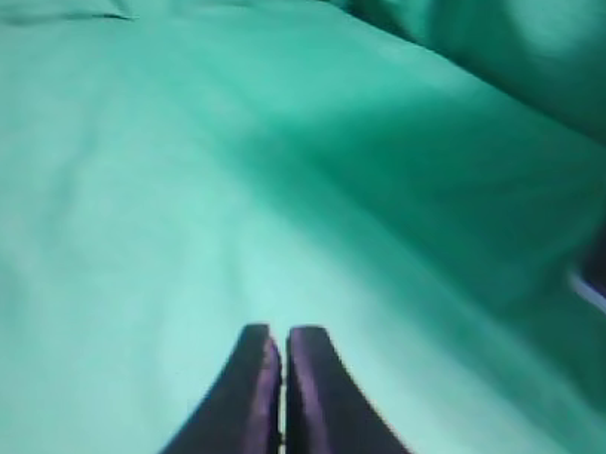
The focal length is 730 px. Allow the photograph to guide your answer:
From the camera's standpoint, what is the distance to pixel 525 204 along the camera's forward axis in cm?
67.6

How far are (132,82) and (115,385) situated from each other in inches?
16.46

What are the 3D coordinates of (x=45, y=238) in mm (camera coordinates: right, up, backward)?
(-191, -8, -540)

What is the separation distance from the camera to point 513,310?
55.0 centimetres

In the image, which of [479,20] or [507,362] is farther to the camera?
[479,20]

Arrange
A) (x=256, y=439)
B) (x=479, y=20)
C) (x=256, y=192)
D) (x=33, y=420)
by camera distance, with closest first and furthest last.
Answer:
(x=256, y=439) < (x=33, y=420) < (x=256, y=192) < (x=479, y=20)

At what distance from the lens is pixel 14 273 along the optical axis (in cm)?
50.5

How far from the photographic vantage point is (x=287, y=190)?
0.640 meters

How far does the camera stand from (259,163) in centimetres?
66.8

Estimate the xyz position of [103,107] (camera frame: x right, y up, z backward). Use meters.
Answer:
(-0.199, 0.119, -0.714)

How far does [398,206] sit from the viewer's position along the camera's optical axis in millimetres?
643

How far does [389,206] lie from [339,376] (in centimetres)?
54.8

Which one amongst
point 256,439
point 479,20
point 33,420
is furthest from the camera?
point 479,20

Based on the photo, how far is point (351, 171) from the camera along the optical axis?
681mm

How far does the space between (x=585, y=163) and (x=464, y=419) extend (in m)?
0.392

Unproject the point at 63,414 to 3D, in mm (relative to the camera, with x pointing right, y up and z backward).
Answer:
(-134, -105, -419)

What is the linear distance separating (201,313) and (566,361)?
25.1 centimetres

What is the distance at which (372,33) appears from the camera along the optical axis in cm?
99.2

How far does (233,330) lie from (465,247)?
220mm

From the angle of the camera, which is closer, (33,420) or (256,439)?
(256,439)

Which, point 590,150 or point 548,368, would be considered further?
point 590,150

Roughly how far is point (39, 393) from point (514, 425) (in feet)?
0.930

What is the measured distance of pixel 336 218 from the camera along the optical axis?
0.614 m
